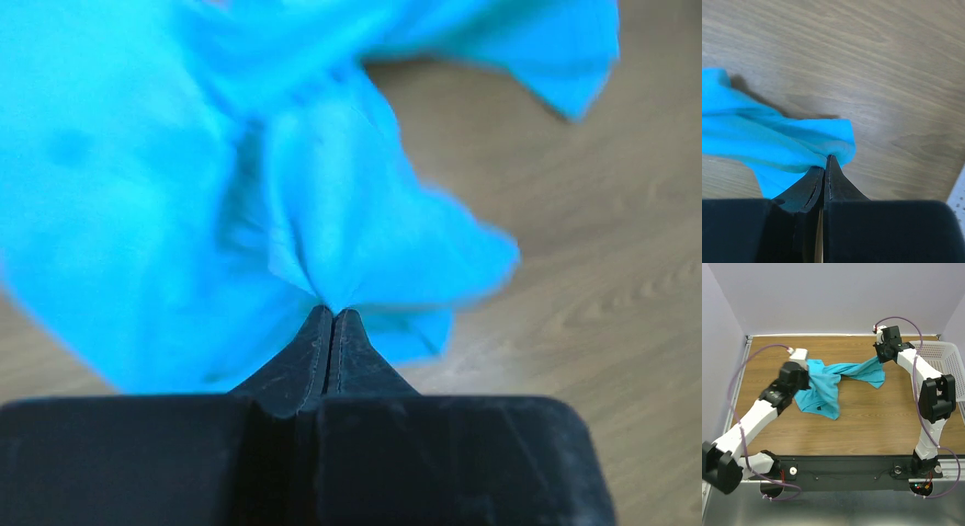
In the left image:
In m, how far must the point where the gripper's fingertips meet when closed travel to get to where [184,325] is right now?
0.156

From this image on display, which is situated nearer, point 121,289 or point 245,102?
point 121,289

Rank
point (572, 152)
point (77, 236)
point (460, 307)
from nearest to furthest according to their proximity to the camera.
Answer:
point (77, 236), point (460, 307), point (572, 152)

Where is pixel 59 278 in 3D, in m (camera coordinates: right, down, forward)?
(-0.180, 0.005, 0.260)

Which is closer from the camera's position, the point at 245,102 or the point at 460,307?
the point at 245,102

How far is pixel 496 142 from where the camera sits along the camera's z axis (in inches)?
13.08

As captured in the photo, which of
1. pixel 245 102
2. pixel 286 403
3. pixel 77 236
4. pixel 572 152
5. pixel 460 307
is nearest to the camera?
pixel 286 403

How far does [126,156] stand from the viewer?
0.881 ft

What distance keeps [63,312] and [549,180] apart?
0.356 meters

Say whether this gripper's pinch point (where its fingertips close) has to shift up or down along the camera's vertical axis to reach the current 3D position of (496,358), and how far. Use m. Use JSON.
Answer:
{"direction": "down", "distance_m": 0.049}

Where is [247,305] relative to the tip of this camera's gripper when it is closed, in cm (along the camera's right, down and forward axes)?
(-6.1, 0.6, 12.0)

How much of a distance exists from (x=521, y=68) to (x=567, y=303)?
0.189 metres

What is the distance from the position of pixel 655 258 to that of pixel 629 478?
175 mm

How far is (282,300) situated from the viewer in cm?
26.8

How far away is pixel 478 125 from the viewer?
331mm

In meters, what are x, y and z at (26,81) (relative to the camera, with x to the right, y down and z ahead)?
(-0.201, -0.115, 0.261)

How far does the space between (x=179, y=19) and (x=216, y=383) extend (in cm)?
23.5

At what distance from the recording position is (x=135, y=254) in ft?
0.870

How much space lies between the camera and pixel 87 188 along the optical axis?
26.4 cm

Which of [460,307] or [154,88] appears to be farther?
[460,307]

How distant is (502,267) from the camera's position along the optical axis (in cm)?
31.6

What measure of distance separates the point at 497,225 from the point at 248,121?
19.5 cm

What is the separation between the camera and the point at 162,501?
0.095ft

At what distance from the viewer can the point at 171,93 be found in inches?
10.75

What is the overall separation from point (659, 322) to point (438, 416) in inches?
15.57

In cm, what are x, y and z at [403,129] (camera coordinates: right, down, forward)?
(3.6, -10.4, 31.9)

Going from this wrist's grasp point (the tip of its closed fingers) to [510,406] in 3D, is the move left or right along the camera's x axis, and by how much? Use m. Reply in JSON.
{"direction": "right", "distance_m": 0.018}
